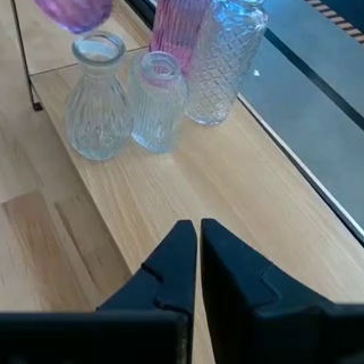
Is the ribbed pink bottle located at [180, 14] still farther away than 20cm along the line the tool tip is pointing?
Yes

